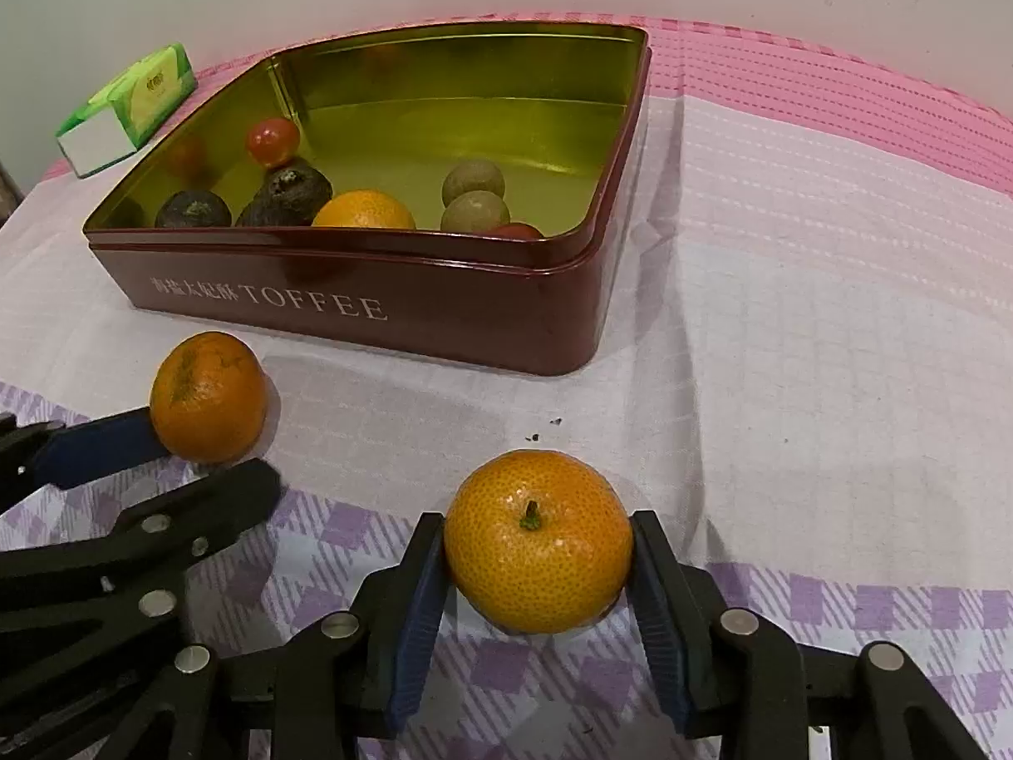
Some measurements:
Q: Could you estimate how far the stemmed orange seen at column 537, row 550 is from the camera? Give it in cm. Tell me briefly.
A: The stemmed orange seen at column 537, row 550 lies at roughly 9.7 centimetres from the camera.
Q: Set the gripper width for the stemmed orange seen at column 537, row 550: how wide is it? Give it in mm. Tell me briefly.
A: The stemmed orange seen at column 537, row 550 has a width of 39 millimetres.
